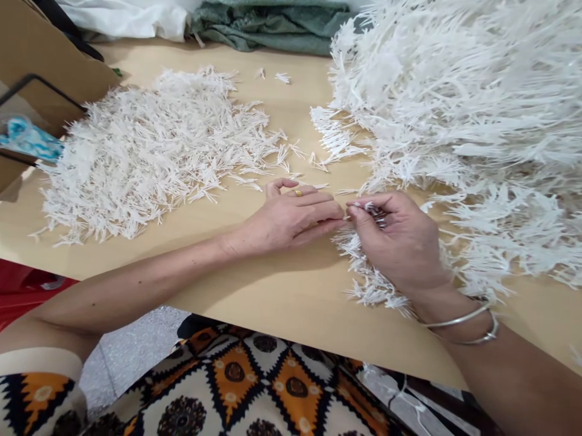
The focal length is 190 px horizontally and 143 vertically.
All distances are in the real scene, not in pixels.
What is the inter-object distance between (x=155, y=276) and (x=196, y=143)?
0.811ft

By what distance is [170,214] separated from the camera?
25.1 cm

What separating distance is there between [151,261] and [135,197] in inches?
5.48

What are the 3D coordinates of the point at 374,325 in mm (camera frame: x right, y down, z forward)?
(98, 174, 259)

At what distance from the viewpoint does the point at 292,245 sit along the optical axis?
206mm

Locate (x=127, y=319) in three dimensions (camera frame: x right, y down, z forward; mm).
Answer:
(-176, 147, 174)

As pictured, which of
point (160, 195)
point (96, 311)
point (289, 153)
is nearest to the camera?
point (96, 311)

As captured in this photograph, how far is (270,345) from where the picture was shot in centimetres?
27.6

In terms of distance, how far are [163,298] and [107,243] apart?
149 millimetres

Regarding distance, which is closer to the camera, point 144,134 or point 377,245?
point 377,245

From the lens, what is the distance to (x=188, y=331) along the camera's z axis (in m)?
0.35

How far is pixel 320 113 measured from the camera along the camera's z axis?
307mm

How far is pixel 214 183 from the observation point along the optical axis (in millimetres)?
264

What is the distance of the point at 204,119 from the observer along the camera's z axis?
0.898 feet

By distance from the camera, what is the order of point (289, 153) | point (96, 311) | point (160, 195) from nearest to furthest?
point (96, 311)
point (160, 195)
point (289, 153)

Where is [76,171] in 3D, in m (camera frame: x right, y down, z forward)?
(-0.322, -0.094, 0.226)

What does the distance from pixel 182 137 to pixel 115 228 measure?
0.669ft

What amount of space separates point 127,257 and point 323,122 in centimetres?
39.1

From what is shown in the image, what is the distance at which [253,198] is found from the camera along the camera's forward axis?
0.879 ft

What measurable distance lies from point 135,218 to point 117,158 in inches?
4.93

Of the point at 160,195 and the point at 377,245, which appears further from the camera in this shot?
the point at 160,195

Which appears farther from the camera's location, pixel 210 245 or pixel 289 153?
pixel 289 153

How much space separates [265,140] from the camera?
0.29 meters
